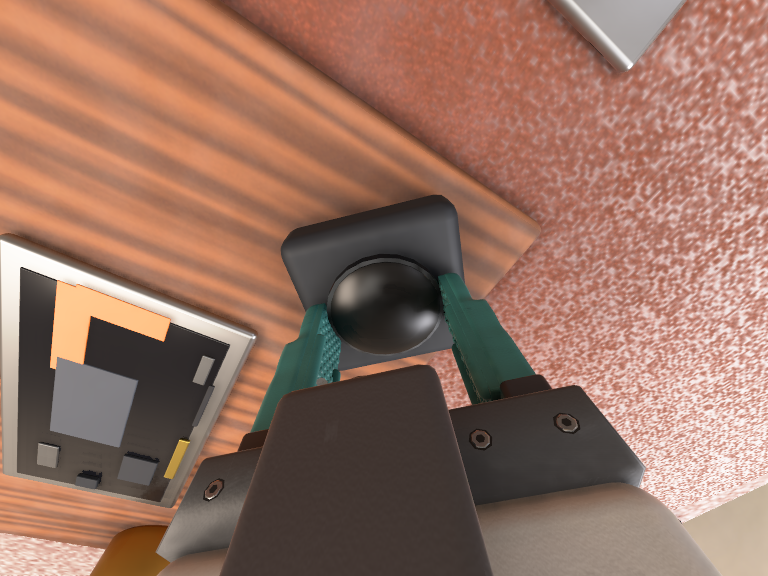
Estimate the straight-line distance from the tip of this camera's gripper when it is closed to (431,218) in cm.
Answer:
5.4

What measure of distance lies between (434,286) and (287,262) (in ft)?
0.240

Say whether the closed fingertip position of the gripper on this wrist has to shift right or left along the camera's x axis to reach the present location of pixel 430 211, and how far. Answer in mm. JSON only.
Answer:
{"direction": "right", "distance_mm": 20}

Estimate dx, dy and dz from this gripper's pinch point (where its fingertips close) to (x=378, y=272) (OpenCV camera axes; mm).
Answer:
(-4, -19, -23)

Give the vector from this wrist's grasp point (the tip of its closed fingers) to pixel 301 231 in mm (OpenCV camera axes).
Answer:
(-43, -41, -10)

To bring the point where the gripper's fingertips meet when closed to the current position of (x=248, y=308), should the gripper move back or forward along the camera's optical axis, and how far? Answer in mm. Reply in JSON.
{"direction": "forward", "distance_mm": 31}

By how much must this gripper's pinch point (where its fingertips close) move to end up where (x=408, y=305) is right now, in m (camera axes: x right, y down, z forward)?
(0.010, -0.004, -0.018)

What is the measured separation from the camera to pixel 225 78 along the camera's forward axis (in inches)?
5.11

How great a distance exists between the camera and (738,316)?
22.7cm

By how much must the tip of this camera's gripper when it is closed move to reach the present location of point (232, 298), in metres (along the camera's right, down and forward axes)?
(-0.097, -0.006, 0.027)

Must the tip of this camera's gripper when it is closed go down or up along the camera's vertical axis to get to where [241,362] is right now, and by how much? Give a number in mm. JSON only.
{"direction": "down", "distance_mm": 39}

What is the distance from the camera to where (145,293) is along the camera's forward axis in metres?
0.173

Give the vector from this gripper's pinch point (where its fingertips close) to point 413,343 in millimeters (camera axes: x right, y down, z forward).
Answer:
(14, 17, -1)

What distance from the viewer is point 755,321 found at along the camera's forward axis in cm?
23.0

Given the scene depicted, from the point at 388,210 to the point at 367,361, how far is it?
0.089m

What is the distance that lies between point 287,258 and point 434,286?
0.073 meters

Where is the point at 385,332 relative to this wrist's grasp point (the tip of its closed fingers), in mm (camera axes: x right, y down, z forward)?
(-1, 10, -10)

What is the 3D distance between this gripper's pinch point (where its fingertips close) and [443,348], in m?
0.044

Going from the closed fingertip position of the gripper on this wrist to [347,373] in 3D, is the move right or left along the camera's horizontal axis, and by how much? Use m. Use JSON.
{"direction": "left", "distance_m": 0.029}

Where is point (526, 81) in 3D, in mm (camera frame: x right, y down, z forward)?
(71, -104, 147)
